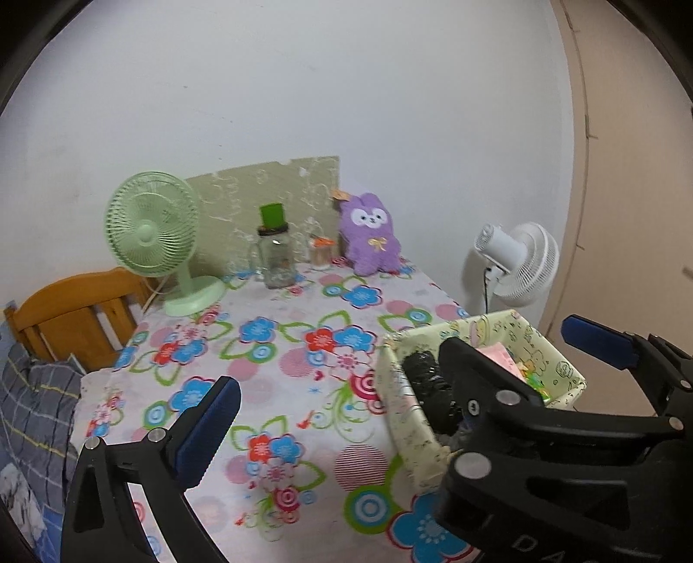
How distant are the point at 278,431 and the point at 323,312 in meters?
0.262

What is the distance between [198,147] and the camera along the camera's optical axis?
19.87 inches

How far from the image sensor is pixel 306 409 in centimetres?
31.8

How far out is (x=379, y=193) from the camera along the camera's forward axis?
698 mm

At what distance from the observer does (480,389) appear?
0.073m

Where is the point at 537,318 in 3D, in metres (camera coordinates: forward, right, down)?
(1.162, 1.003, 0.086)

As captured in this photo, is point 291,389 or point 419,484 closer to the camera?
point 419,484

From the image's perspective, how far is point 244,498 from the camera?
0.685 feet

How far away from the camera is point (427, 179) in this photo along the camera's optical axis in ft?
2.320

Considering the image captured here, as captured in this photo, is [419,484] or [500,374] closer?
[500,374]

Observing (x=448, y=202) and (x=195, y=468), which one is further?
(x=448, y=202)

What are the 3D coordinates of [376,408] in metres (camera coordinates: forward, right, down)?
(0.316, 0.034, 0.133)

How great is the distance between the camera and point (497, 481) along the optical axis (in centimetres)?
3.9

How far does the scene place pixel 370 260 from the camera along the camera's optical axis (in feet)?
2.033

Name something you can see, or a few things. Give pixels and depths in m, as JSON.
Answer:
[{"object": "black roll", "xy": [427, 381], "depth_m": 0.247}, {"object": "basket", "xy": [399, 415], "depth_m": 0.231}]

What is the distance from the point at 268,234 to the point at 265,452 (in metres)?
0.428

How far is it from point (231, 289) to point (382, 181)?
493mm

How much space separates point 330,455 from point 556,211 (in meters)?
1.287
